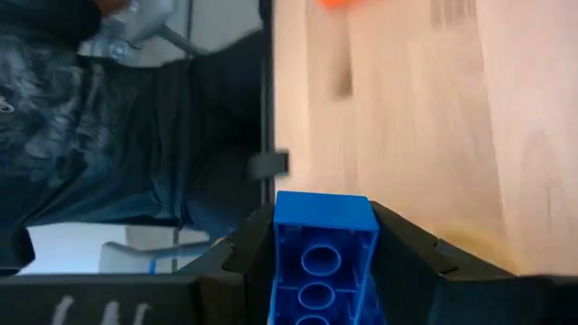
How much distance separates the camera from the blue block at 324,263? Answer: 9.3cm
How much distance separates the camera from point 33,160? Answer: 45.4cm
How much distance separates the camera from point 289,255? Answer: 9.1cm
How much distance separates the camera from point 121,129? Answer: 50.9cm
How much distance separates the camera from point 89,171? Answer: 49.2cm
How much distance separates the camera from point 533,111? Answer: 16.5cm
